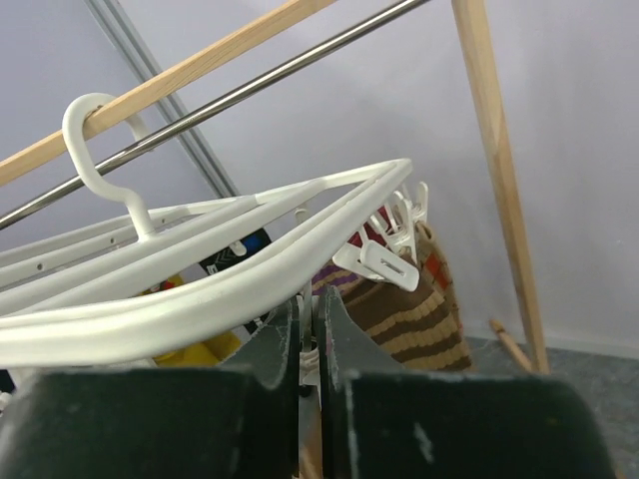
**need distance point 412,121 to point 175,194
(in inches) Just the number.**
17.0

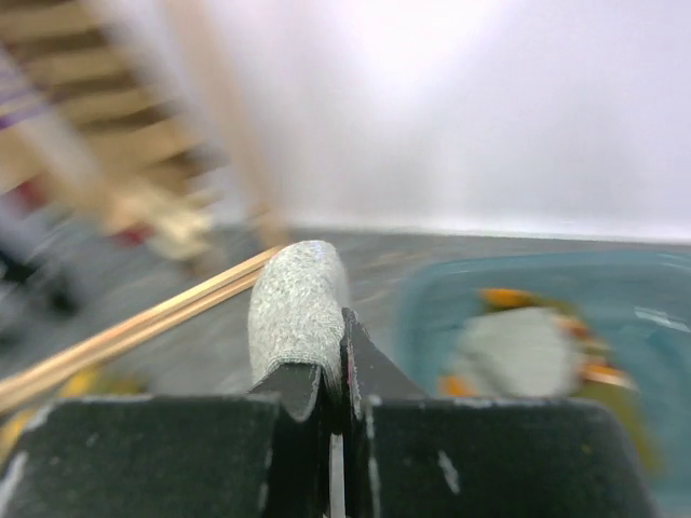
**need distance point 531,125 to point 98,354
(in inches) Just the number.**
24.2

